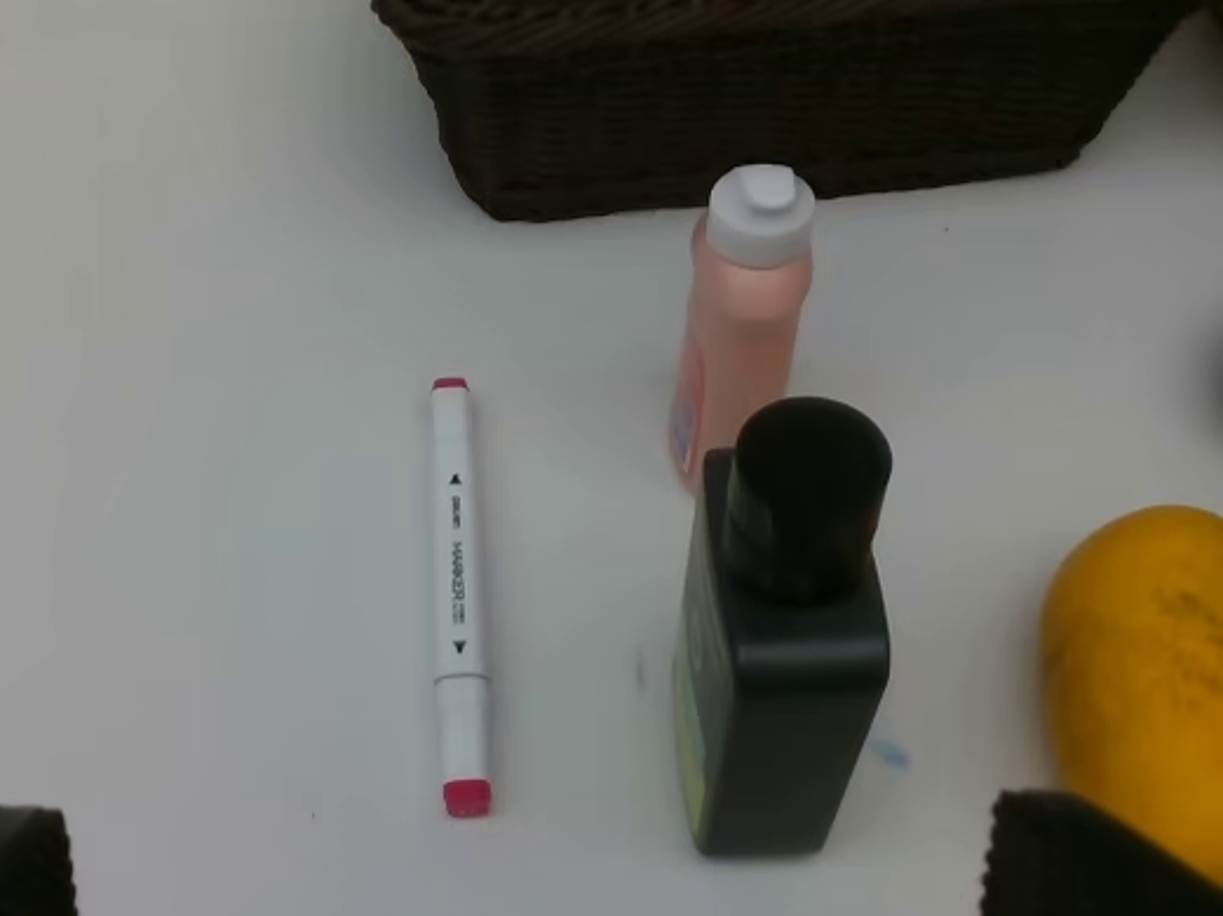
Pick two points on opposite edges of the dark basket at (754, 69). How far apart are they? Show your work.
True span ≈ 24.9 cm
Edges: (419, 75), (1139, 75)
Span in pixels = 1139 − 419 = 720 px
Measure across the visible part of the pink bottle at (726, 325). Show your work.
True span ≈ 3.1 cm
Edges: (687, 321), (796, 333)
Span in pixels = √((796 − 687)² + (333 − 321)²) = 110 px
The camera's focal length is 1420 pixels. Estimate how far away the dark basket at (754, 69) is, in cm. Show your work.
Depth = focal length × true span ÷ span in pixels = 1420 × 24.9 ÷ 720 = 49.1 cm
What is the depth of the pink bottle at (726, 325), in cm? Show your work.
Depth = focal length × true span ÷ span in pixels = 1420 × 3.1 ÷ 110 = 40.0 cm
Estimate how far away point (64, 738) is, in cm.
40.6
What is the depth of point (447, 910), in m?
0.374
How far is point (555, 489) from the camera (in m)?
0.458
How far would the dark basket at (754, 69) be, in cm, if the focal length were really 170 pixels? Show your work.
Depth = focal length × true span ÷ span in pixels = 170 × 24.9 ÷ 720 = 5.9 cm
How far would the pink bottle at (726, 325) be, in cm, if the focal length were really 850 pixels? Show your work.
Depth = focal length × true span ÷ span in pixels = 850 × 3.1 ÷ 110 = 24.0 cm
